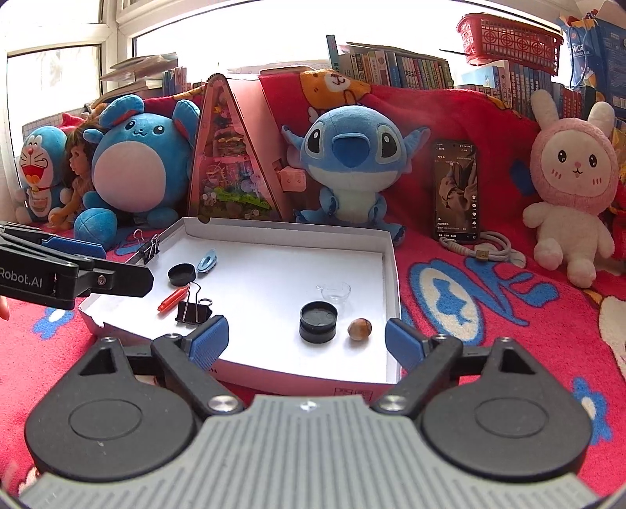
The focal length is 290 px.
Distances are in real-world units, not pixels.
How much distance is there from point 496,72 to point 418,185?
26.0cm

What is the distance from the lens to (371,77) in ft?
1.504

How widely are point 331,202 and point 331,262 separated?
0.090 metres

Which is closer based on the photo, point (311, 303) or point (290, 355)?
point (290, 355)

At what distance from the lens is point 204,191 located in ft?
1.474

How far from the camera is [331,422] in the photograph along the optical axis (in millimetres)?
49

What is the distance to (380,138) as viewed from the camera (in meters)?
0.345

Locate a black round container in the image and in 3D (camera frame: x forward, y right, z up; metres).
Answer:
(318, 316), at (0.259, 0.007, -0.060)

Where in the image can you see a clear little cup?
(335, 292)

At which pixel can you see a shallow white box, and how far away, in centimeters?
(393, 282), 28.2 centimeters

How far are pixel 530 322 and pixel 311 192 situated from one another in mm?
347

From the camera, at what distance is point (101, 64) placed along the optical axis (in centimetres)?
62.7

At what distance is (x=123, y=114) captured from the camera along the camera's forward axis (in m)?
0.386

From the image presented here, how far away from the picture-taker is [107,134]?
0.397 metres

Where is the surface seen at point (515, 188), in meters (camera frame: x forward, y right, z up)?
(0.398, 0.349, 0.104)

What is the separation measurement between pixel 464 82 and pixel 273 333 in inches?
21.76

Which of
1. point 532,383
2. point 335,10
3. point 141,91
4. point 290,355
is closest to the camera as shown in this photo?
point 532,383

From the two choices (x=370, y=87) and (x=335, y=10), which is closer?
(x=370, y=87)

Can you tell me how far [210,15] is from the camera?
589 millimetres

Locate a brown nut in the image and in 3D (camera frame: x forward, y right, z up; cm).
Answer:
(359, 329), at (24.5, 4.3, -6.9)

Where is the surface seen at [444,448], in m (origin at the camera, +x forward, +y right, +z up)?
(0.039, 0.024, -0.035)
